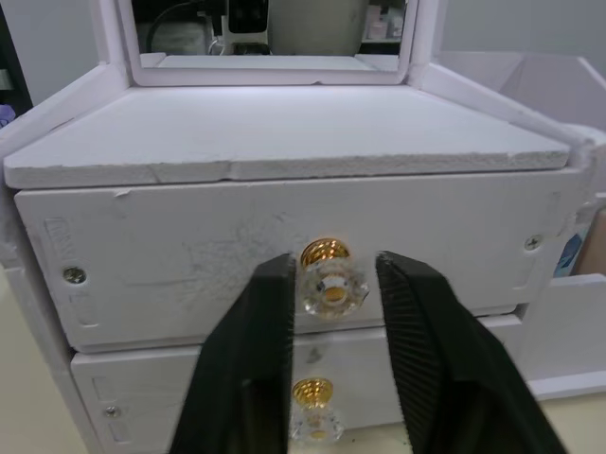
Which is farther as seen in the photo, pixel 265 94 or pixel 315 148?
pixel 265 94

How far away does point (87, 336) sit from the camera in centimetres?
11.1

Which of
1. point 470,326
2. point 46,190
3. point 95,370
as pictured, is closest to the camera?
point 470,326

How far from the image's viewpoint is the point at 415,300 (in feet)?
0.238

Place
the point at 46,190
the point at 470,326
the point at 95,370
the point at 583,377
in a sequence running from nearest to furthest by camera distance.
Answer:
the point at 470,326, the point at 46,190, the point at 95,370, the point at 583,377

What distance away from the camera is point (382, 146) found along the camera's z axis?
0.105m

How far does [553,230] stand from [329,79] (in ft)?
0.448

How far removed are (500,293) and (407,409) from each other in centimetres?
7.6

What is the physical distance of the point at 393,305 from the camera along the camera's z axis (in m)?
0.086

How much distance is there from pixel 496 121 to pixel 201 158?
0.111 meters

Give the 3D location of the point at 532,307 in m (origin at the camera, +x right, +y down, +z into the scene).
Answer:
(0.084, 0.030, 0.135)

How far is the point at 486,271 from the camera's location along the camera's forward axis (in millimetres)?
124

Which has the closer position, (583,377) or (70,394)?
(70,394)

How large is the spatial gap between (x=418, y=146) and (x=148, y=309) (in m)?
0.092

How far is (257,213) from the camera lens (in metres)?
0.100

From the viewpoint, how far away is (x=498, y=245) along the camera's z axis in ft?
0.391

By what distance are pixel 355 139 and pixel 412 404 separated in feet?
0.233

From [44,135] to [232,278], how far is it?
0.226 ft

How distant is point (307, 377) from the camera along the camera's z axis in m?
0.134

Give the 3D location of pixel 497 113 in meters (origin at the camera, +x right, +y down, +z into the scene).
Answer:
(0.077, -0.044, 0.145)

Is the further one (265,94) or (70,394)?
(265,94)

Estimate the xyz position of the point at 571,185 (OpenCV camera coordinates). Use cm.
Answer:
(8.3, -1.2, 11.3)

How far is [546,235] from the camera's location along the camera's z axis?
121 millimetres
